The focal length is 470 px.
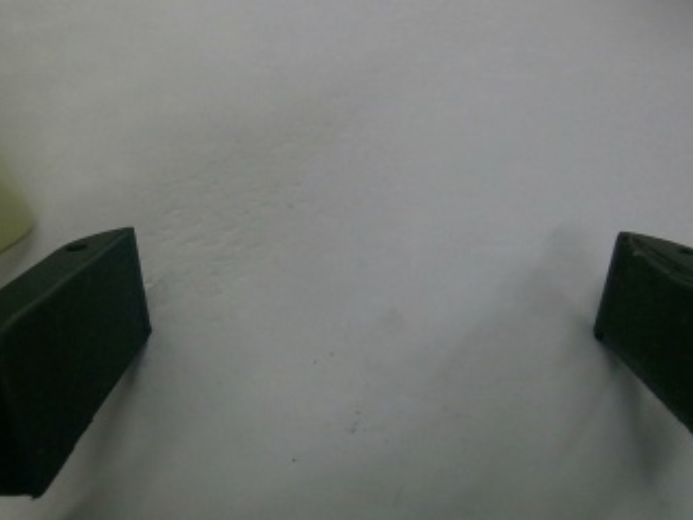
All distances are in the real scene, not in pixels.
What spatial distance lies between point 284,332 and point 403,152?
53 mm

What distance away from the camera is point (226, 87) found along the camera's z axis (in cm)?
12.3

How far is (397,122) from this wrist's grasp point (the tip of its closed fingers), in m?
0.038

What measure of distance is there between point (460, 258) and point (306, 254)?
0.034 meters

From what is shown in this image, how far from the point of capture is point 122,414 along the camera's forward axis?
9.0 centimetres

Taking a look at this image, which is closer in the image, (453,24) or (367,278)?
(367,278)

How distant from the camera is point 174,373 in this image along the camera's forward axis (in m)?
0.093

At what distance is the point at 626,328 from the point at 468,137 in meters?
0.061

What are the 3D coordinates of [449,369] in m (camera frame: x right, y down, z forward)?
(0.021, 0.022, 0.095)

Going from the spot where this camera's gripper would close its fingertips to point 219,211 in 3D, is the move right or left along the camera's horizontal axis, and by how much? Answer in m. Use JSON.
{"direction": "left", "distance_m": 0.038}

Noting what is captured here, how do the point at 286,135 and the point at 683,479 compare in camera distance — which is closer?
the point at 683,479

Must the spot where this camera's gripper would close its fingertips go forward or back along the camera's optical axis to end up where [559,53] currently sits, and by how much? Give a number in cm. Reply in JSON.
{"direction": "forward", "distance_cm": 2.1}

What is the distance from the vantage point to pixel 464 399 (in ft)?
0.303

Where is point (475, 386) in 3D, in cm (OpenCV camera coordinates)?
(2.6, 2.5, 9.4)

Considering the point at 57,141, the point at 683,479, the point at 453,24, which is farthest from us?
the point at 453,24

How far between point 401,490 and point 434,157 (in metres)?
0.075

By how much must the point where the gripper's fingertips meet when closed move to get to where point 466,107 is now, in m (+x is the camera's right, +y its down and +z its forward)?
(0.023, -0.042, 0.012)

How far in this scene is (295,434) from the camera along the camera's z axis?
3.51 inches

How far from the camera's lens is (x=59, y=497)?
0.084 metres

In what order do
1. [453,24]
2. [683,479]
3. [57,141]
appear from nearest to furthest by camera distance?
[683,479], [57,141], [453,24]

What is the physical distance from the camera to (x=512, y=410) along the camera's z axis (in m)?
0.092

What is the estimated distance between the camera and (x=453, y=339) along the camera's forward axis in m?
0.097

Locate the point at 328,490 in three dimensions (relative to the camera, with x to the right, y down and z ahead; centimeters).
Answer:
(-0.3, 4.2, 8.5)

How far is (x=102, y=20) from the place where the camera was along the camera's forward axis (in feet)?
0.432

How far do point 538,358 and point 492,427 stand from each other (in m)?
0.017
